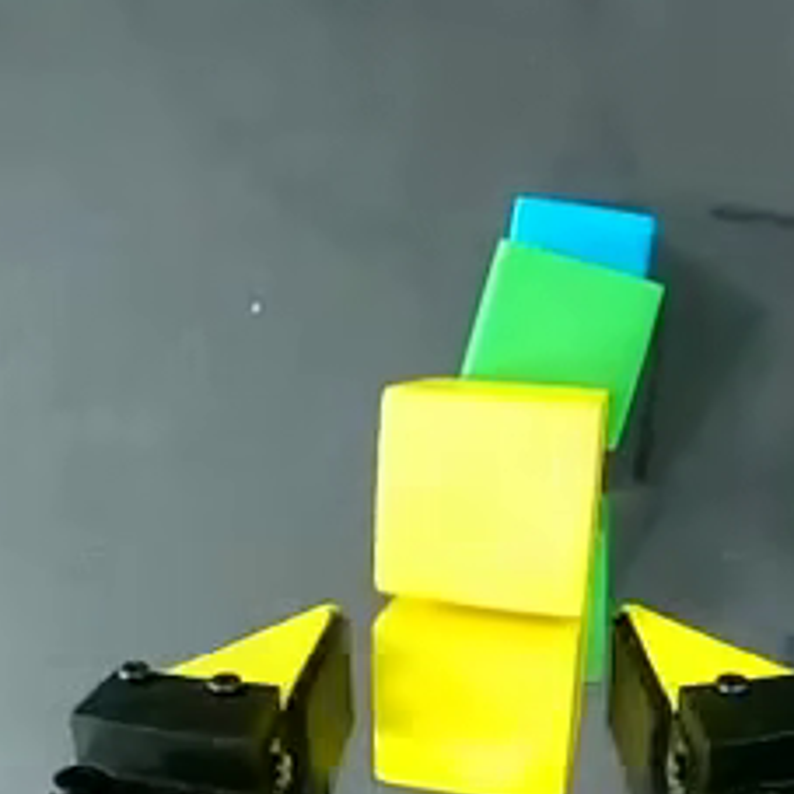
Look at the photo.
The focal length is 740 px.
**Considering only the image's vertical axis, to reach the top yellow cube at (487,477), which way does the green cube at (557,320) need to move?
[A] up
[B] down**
[B]

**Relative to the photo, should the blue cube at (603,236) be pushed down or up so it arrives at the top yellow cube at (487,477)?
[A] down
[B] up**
[A]

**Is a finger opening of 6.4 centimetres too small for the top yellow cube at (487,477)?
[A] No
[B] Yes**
[A]

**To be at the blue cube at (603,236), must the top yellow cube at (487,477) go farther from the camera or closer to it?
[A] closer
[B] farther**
[B]

